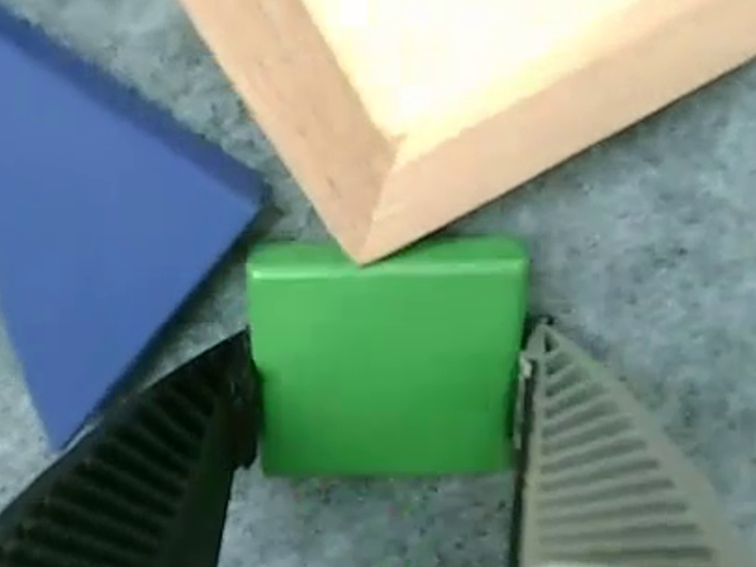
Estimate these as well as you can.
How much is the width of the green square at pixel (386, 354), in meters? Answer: Maybe 0.034 meters.
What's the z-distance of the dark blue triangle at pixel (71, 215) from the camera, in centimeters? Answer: It's 9.5 centimeters away.
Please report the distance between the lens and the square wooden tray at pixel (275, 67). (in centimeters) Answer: Roughly 9.1 centimeters from the viewpoint.
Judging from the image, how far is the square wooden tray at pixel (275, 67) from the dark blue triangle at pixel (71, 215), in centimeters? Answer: 2.9 centimeters
